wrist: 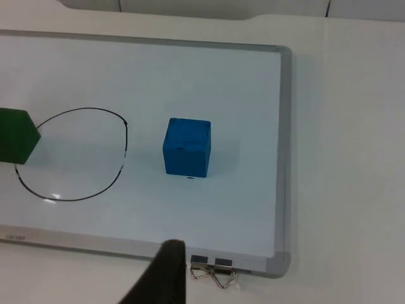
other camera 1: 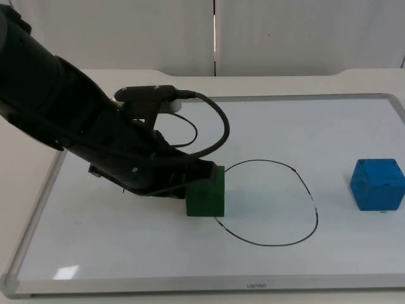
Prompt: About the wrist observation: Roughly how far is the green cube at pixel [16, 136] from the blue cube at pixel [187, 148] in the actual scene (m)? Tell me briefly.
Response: About 0.207 metres apart.

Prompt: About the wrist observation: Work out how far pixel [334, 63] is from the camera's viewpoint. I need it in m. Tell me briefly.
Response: Looks like 0.599 metres.

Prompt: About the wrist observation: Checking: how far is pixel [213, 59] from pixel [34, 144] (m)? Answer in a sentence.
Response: That's roughly 0.293 metres.

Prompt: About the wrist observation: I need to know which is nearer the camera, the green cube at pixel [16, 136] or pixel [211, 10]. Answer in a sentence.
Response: It's the green cube at pixel [16, 136].

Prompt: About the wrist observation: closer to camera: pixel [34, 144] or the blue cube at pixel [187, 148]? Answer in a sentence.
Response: It's the blue cube at pixel [187, 148].

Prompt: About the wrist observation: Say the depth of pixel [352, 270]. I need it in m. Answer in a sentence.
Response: Its depth is about 0.390 metres.

